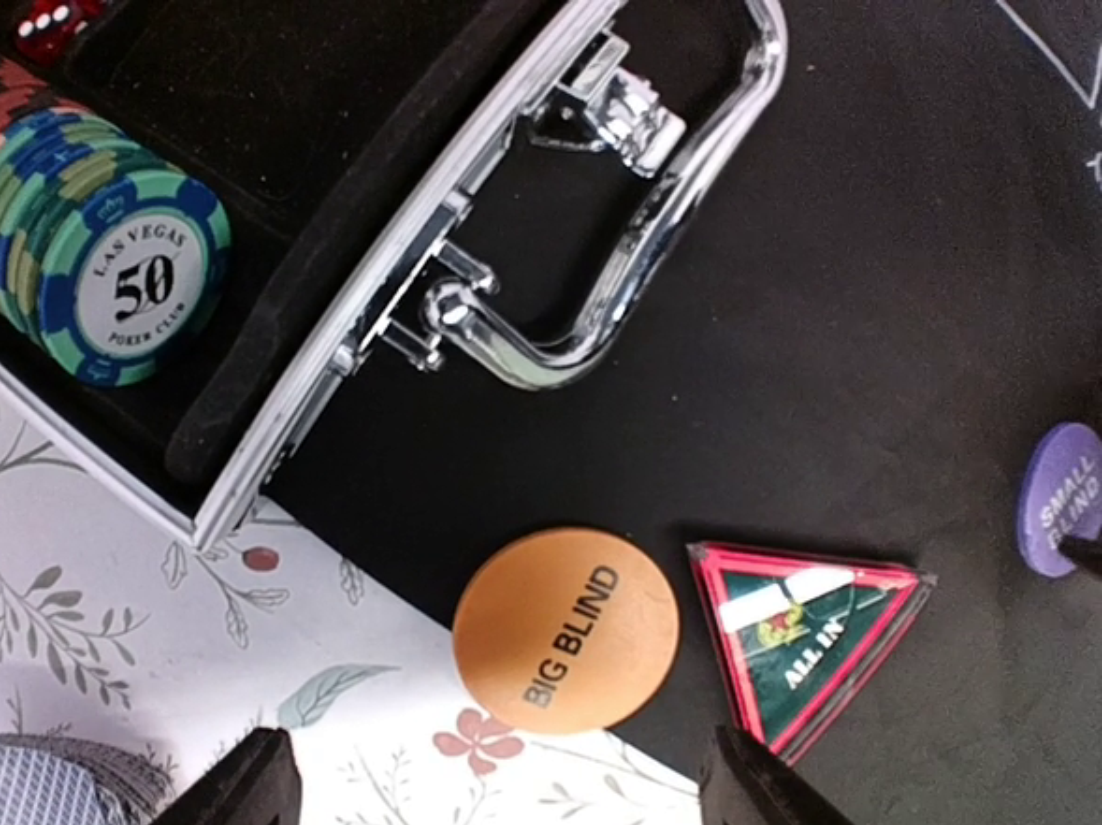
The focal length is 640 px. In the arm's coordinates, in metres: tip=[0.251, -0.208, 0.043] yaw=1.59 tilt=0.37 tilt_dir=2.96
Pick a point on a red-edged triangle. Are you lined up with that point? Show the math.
Red-edged triangle: at (805, 640)
Where the gripper would land: (487, 670)
Error right in the picture ≈ 0.074 m
Error up in the picture ≈ 0.002 m
Picture right, in the arm's axes = (cos(yaw), sin(yaw)) = (cos(1.59), sin(1.59)) = (-0.019, 1.000)
Picture up, in the arm's axes = (-sin(yaw), cos(yaw)) = (-1.000, -0.019)
Move = error right × picture right + error up × picture up = 0.074 × (-0.019, 1.000) + 0.002 × (-1.000, -0.019) = (-0.003, 0.074) m
New position = tip + move = (0.251, -0.208) + (-0.003, 0.074) = (0.248, -0.134) m
Distance to move = √((-0.003)² + 0.074²) = 0.074 m
Lined up (within 0.02 m)? 0.074 ≥ 0.02, so no
